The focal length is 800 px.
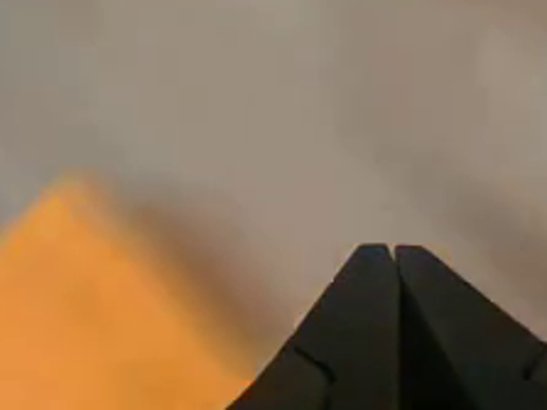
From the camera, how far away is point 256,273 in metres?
0.26

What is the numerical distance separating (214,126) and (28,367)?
93mm

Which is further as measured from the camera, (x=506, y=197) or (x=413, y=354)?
(x=506, y=197)

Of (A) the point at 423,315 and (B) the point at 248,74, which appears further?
(B) the point at 248,74

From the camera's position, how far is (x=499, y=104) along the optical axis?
235mm

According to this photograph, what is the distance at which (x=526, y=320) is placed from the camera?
231 mm

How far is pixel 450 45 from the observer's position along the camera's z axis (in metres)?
0.24

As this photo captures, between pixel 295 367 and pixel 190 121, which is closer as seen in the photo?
pixel 295 367

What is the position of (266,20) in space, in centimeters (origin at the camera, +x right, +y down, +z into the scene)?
(-0.2, -6.1, 26.1)

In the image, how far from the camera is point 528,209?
23.1cm

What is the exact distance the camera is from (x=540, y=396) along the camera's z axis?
66mm

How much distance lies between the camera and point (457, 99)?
239mm

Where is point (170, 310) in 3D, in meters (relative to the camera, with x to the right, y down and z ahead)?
(-0.029, 0.030, 0.237)

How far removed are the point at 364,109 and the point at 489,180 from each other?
0.147 feet

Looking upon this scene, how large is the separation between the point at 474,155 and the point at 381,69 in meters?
0.04

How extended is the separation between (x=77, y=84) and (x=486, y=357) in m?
0.23

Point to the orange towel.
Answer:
(40,369)

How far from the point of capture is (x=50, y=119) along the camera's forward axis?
0.938ft
